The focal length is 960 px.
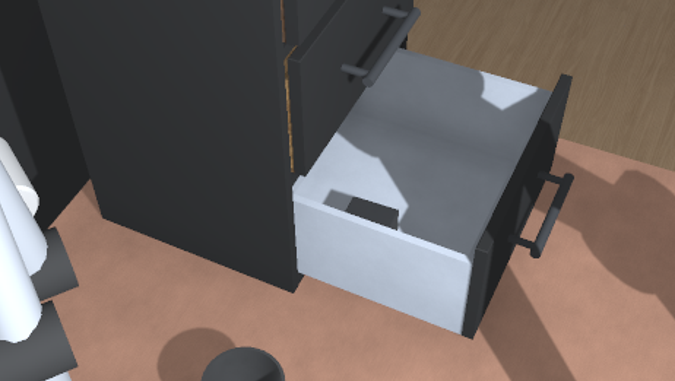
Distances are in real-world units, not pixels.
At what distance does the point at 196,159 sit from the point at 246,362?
0.665 ft

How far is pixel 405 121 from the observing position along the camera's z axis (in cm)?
116.0

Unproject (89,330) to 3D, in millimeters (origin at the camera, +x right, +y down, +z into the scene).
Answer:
(-260, 147, 990)

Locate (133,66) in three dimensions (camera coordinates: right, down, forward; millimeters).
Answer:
(-187, -114, 869)

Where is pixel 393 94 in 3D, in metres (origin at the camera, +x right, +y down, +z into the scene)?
(0.066, -0.114, 1.136)

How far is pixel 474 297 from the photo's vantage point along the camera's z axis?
2.998ft

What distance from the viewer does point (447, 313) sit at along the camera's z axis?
3.132ft

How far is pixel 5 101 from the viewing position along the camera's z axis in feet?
4.087

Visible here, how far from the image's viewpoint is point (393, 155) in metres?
1.136

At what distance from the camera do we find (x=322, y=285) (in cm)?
102.8

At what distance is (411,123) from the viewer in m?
1.157

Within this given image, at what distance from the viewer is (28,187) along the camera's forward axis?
0.883 metres

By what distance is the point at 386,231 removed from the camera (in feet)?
2.991
